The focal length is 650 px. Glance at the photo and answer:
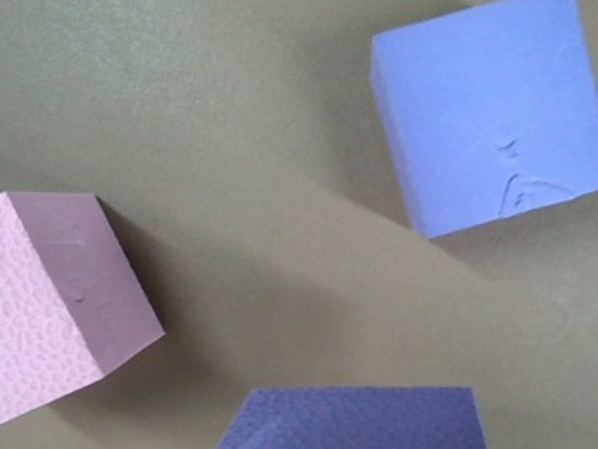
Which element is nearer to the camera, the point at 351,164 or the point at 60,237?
the point at 60,237

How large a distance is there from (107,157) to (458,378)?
0.526ft

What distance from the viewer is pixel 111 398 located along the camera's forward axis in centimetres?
26.4

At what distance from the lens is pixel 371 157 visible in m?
0.251

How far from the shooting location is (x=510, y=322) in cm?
24.7

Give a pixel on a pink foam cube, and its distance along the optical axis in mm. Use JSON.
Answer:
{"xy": [2, 312], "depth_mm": 202}

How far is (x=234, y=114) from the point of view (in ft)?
0.840

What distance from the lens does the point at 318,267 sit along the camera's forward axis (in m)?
0.254

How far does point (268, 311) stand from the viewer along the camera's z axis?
0.843 ft

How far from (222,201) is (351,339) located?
7.3 centimetres

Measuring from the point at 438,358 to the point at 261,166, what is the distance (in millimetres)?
102

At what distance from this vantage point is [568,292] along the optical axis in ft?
0.802

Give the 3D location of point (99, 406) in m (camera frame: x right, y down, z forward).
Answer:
(-0.079, 0.073, 0.265)

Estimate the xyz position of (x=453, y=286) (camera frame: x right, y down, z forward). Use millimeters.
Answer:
(61, 24, 249)

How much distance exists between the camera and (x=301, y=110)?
0.253 m

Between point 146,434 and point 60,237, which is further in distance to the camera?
point 146,434

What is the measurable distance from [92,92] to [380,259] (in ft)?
0.408

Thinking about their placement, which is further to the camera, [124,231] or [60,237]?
[124,231]
